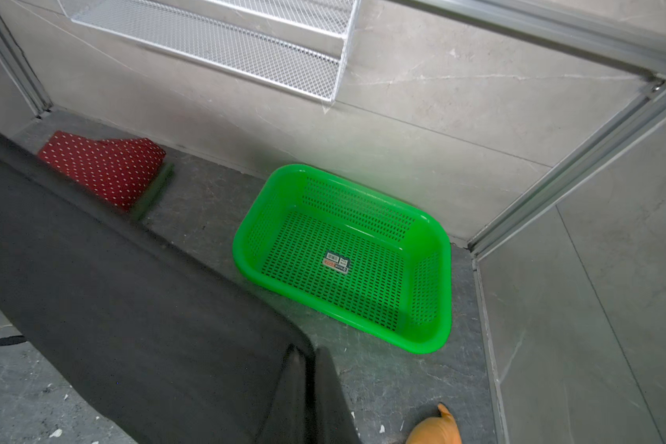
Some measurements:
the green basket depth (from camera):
56.4cm.
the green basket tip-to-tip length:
36.7cm.
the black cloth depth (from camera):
11.8cm.
